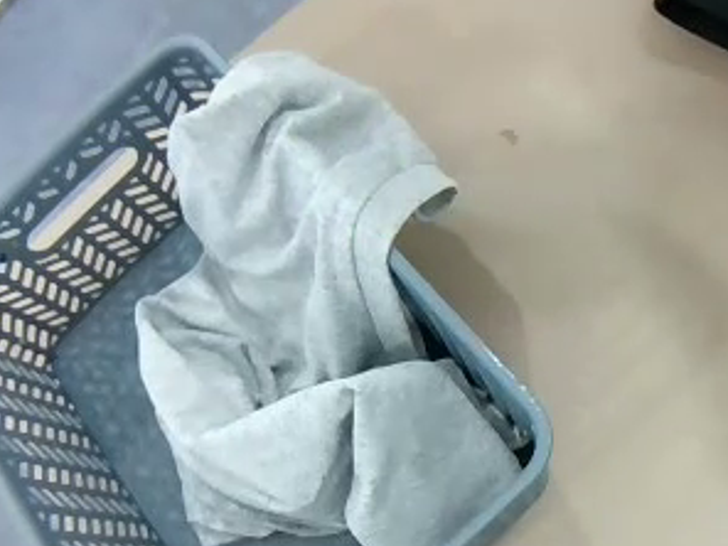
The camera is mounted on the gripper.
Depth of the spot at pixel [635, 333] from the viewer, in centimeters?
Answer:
It's roughly 47.3 cm from the lens.
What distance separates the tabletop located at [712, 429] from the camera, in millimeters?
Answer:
Looks like 443 mm.
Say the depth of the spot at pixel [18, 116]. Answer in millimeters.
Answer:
Depth: 1868 mm.
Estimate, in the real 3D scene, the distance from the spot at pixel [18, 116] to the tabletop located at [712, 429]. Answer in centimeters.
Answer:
They're about 177.0 cm apart.
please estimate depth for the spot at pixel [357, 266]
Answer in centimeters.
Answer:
Close to 40.0 cm.
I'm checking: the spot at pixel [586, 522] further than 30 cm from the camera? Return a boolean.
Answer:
True
